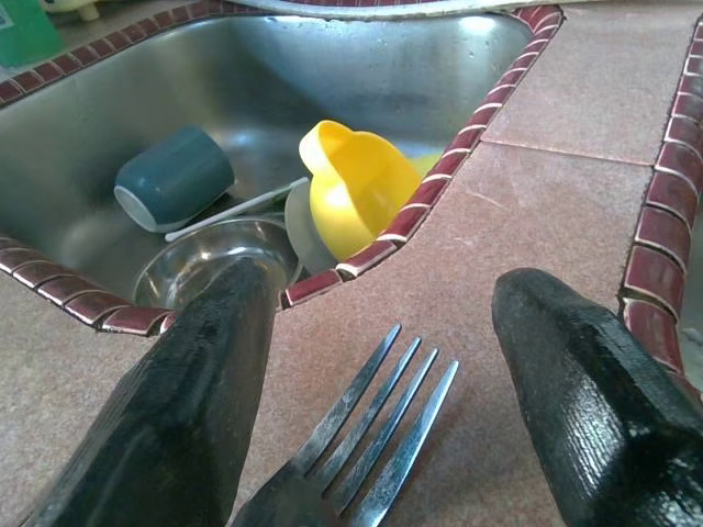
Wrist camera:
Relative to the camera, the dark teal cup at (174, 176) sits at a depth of 0.42 m.
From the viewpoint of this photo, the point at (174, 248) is 0.38 m away.
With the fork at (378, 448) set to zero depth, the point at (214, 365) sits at -0.03 m.
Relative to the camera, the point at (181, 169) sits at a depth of 0.42 m.
